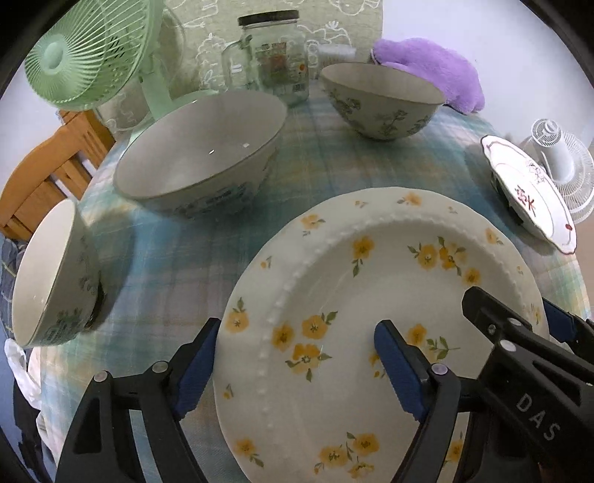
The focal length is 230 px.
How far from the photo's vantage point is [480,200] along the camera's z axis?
0.169m

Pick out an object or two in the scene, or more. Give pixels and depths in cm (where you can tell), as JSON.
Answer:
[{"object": "small bowl", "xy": [51, 275]}, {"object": "yellow-flowered plate", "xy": [371, 297], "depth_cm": 12.4}, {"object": "large bowl", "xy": [200, 148], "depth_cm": 16.2}]

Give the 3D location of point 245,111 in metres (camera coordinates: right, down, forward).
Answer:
(-0.041, -0.113, 0.146)

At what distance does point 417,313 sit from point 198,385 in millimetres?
120

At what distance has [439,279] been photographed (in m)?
0.124

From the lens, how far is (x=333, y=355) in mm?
111

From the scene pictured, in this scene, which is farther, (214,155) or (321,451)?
(214,155)

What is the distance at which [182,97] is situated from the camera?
0.275m

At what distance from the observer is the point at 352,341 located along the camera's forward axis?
4.52 inches

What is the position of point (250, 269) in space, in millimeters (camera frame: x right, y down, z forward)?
(-25, 5, 113)

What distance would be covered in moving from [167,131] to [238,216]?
9.9cm

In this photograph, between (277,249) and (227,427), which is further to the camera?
(277,249)

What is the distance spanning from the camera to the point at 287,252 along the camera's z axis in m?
0.115

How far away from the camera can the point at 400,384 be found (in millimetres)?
77

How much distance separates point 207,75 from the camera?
274 millimetres

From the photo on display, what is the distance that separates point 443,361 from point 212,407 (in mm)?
140

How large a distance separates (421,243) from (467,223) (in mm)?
39

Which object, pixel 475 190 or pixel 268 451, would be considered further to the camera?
pixel 475 190
